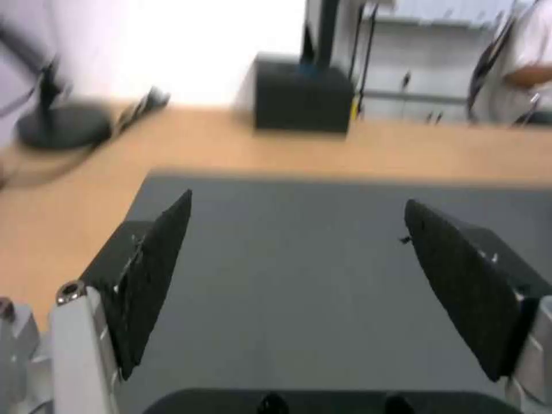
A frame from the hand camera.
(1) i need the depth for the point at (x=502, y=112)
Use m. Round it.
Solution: Close to 1.82m.
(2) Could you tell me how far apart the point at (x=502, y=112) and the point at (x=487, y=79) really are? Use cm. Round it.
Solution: That's roughly 21cm.
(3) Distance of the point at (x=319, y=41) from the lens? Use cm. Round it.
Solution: It's 76cm away.
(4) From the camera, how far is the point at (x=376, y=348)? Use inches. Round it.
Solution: Around 10in.
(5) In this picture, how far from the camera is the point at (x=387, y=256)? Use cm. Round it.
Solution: It's about 35cm away.
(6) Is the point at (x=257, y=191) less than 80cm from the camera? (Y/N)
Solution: Y
